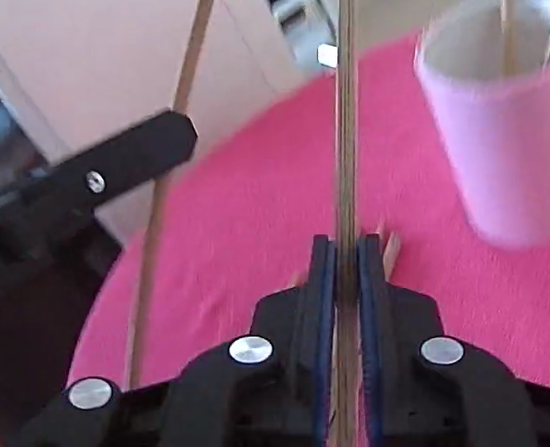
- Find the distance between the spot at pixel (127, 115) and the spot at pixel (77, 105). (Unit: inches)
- around 2.2 inches
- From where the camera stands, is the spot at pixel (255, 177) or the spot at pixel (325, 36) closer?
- the spot at pixel (255, 177)
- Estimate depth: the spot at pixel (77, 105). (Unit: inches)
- around 18.2 inches
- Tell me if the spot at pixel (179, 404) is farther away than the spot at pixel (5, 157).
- no
